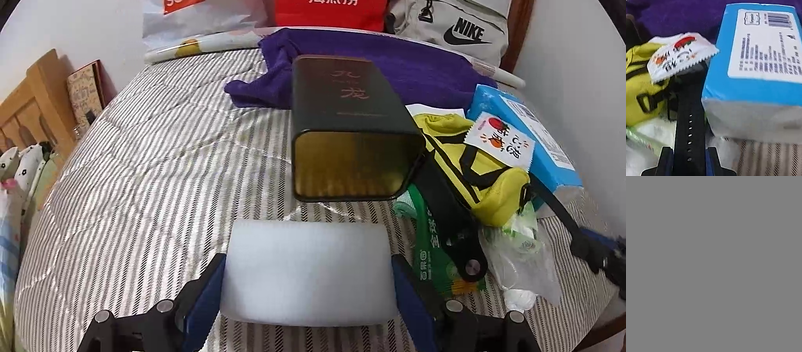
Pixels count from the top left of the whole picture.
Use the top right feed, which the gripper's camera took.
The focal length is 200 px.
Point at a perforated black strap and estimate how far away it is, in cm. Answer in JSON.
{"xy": [690, 141], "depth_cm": 13.1}
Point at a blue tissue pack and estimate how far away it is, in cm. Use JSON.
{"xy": [766, 62], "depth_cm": 14.6}
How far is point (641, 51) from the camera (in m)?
0.223
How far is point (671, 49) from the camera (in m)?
0.196
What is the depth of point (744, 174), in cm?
15.5
